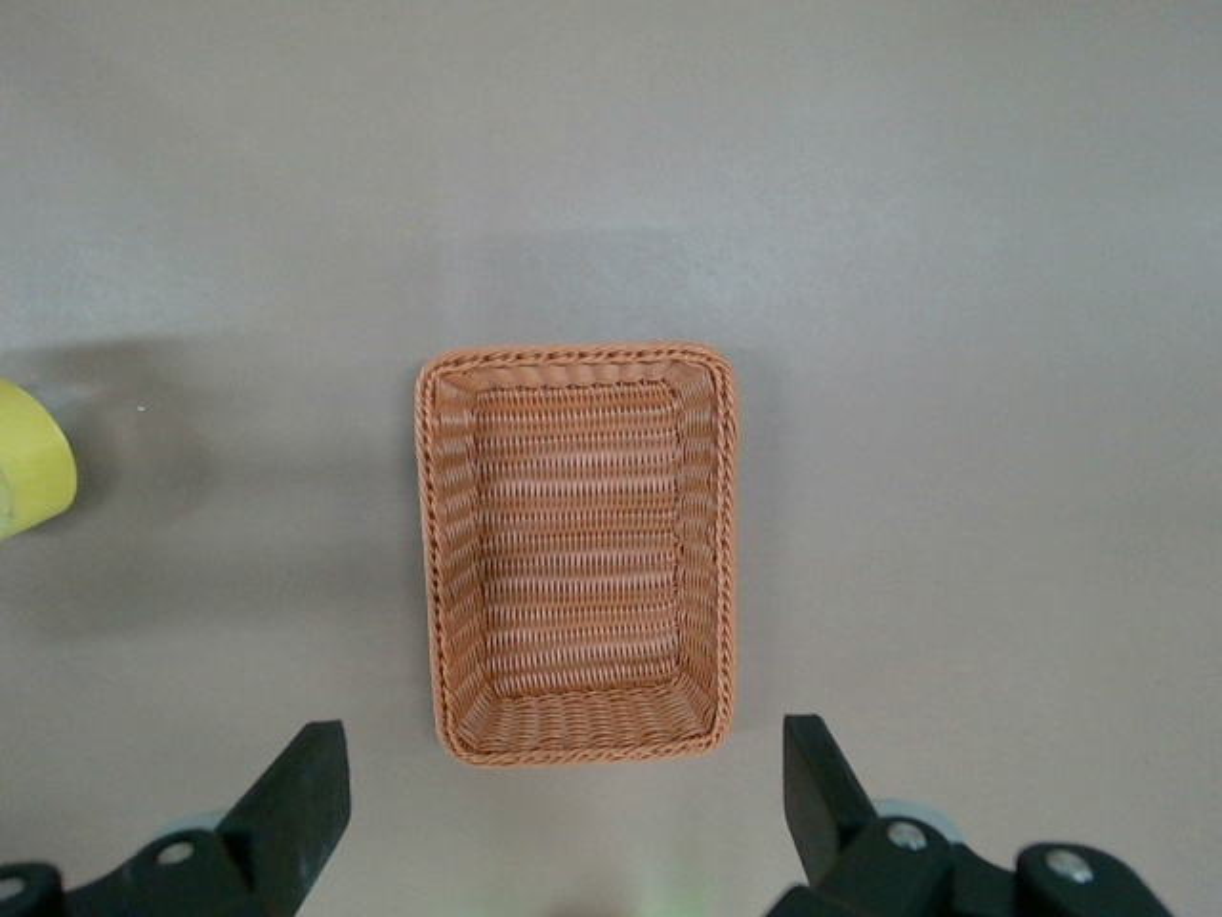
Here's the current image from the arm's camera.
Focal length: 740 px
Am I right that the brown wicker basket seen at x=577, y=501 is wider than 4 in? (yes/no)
Yes.
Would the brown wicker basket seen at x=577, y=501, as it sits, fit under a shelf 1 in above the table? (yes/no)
No.
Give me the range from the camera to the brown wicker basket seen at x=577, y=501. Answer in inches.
Around 24.8 in.
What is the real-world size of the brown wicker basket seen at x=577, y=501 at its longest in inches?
around 13.5 in
